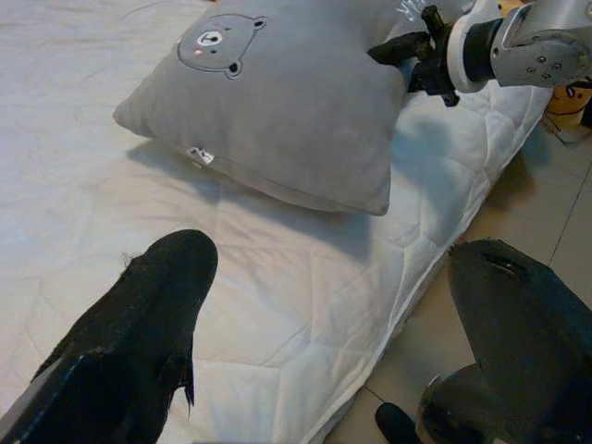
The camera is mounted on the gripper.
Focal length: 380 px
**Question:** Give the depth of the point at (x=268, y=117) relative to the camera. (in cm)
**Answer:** 32 cm.

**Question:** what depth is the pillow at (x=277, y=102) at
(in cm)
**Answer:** About 32 cm.

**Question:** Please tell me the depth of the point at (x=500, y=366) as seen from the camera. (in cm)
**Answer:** Maybe 8 cm.

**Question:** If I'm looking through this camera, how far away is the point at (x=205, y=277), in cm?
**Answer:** Around 9 cm.

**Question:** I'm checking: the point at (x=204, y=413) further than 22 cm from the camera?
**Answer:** Yes

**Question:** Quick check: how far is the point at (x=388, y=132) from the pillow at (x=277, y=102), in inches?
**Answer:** About 4 in, straight-line.

